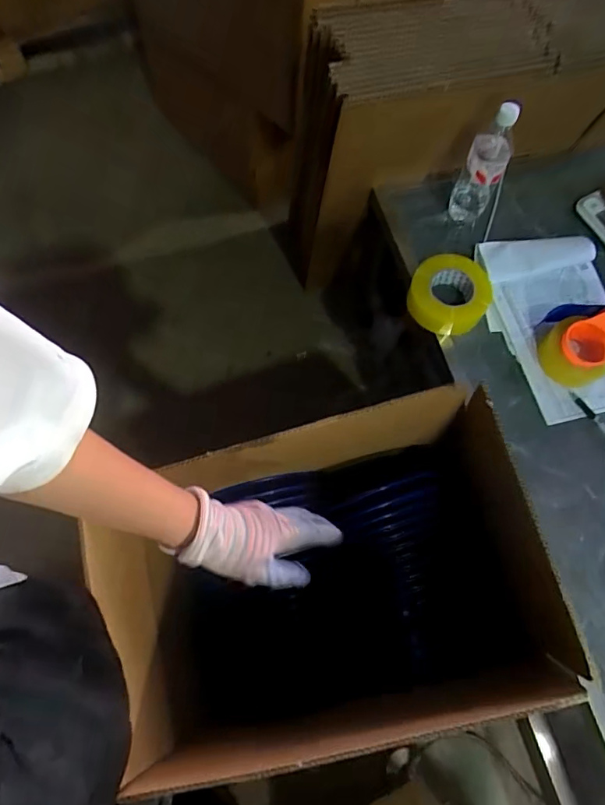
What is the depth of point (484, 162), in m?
0.842
